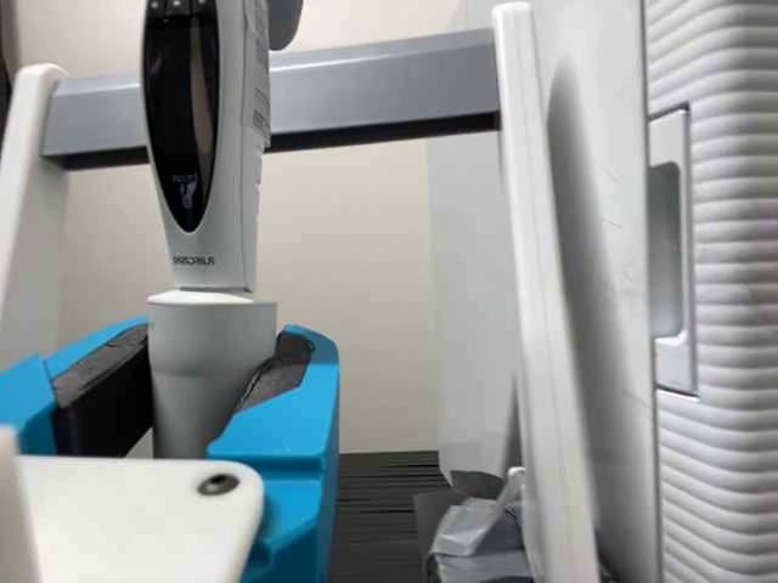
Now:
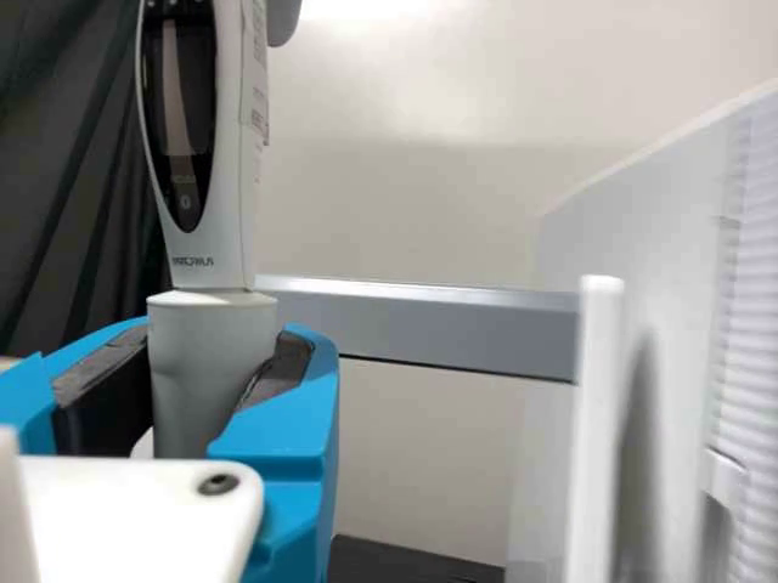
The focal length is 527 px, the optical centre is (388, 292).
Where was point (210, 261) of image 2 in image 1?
moved
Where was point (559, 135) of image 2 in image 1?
[428, 28]
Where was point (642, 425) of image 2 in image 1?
[562, 165]
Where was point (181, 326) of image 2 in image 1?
moved
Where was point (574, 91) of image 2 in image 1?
out of view
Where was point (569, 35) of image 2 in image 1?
out of view
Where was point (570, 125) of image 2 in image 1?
[437, 18]
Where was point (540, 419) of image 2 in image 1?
[454, 257]
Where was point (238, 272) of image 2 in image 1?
moved
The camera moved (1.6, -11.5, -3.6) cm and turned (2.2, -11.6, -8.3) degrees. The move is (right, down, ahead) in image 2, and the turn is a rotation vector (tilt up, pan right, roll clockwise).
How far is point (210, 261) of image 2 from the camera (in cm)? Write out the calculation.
Same point in image 1: it moved, so can't triangulate
Depth ≈ 11.2 cm
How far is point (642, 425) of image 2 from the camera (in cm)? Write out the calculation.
Same point in image 1: (562, 165)
Lens distortion: small
Without the rotation = (562, 165) rotated by (-2.2, 11.6, 8.3) degrees = (706, 212)
Disparity in y = 212 - 425 = -213 px
Pixels from centre = 212 - 292 = -80 px
Depth = (focal length * move down - pixels from centre * move ahead) / disparity = (527 * (-11.5) - (-80) * (-3.6)) / (-213) = (-6060.5 - 288) / (-213) = -6348.5 / (-213) = 29.8 cm
